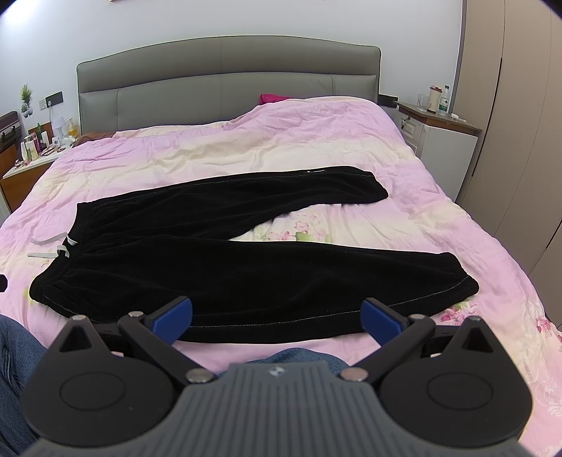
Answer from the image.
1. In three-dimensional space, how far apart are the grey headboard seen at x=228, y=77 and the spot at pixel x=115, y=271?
I'd say 1.26 meters.
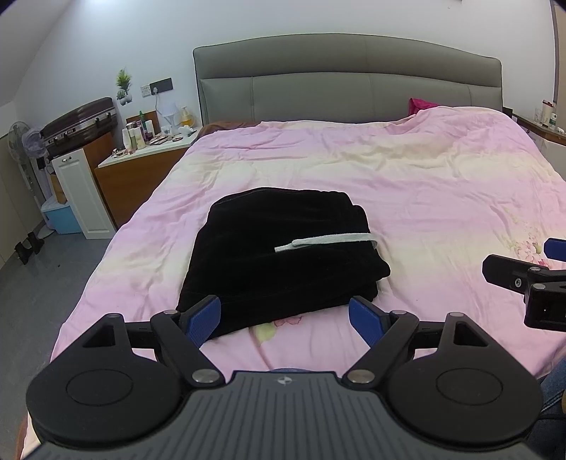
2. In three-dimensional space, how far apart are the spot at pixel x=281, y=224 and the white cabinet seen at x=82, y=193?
I'd say 1.69 meters.
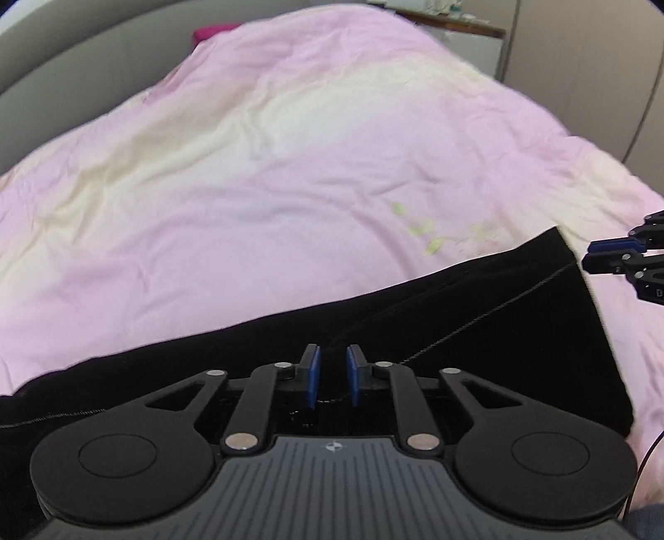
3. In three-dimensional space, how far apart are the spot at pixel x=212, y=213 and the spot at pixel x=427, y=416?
I'd say 0.32 meters.
